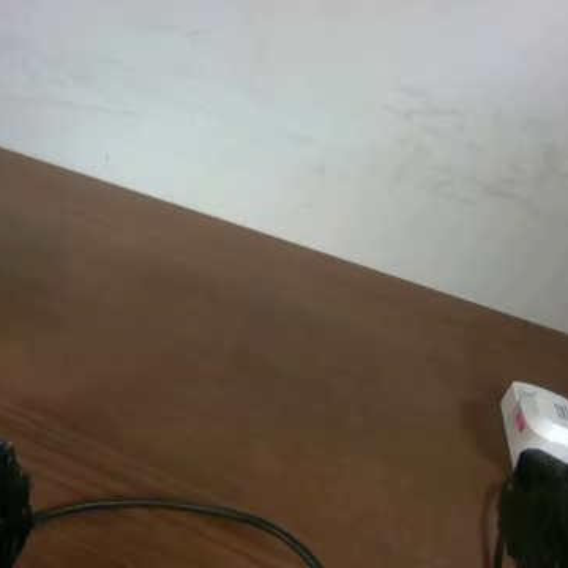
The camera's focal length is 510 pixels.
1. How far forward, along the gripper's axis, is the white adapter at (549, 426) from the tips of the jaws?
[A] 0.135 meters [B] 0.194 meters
B
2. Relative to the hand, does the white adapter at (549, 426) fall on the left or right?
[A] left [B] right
B
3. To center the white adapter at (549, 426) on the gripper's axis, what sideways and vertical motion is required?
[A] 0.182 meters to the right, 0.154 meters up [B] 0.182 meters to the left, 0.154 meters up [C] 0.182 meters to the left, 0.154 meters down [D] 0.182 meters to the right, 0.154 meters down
D
